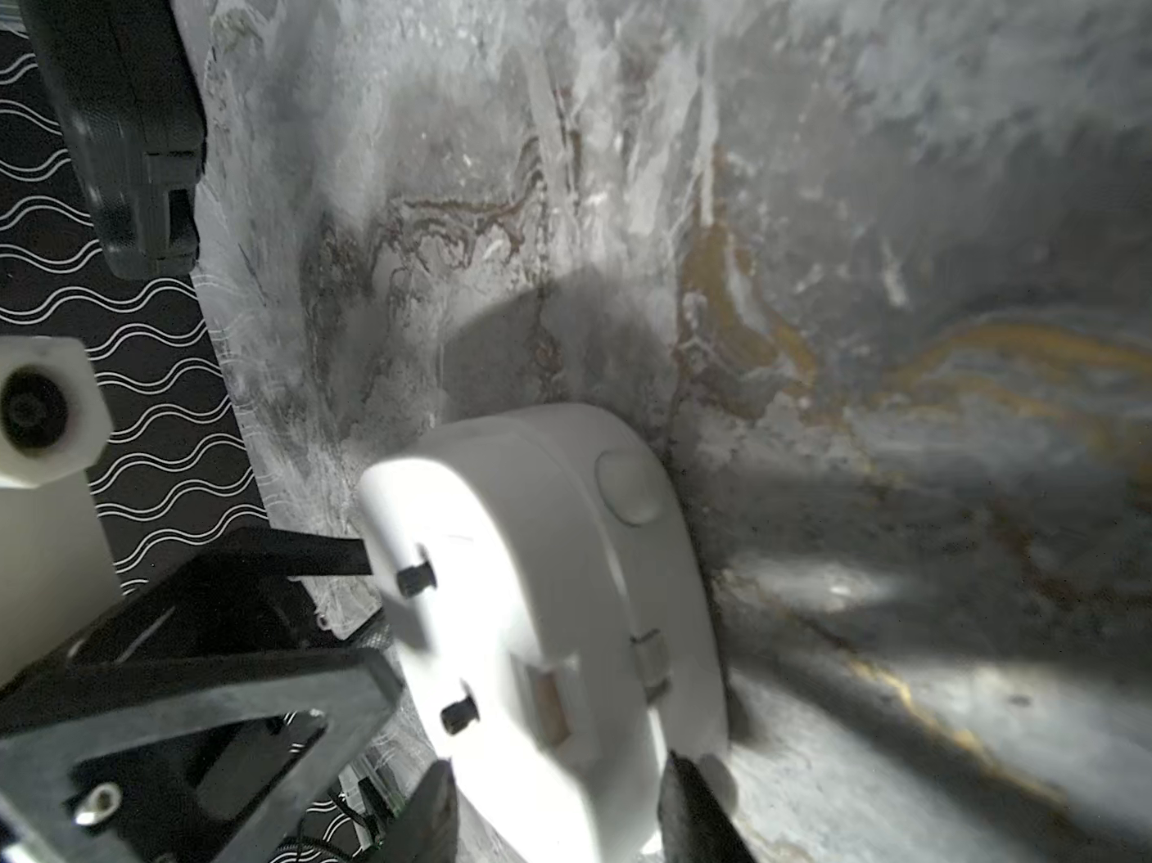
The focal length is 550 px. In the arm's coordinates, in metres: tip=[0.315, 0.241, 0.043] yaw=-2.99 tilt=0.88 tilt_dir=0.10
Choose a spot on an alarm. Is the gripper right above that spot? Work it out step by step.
Alarm: at (544, 638)
Where the gripper would land: (569, 793)
Error right in the picture ~ -0.008 m
Error up in the picture ~ 0.026 m
Picture right, in the arm's axes = (cos(yaw), sin(yaw)) = (cos(-2.99), sin(-2.99)) = (-0.989, -0.151)
Picture up, in the arm's axes = (-sin(yaw), cos(yaw)) = (0.151, -0.989)
Move = error right * picture right + error up * picture up = -0.008 * (-0.989, -0.151) + 0.026 * (0.151, -0.989) = (0.012, -0.025) m
Target = tip + move = (0.315, 0.241) + (0.012, -0.025) = (0.327, 0.216) m
Length of the move = sqrt(0.012**2 + (-0.025)**2) = 0.028 m
Lined up (within 0.02 m)? 0.028 >= 0.02, so no
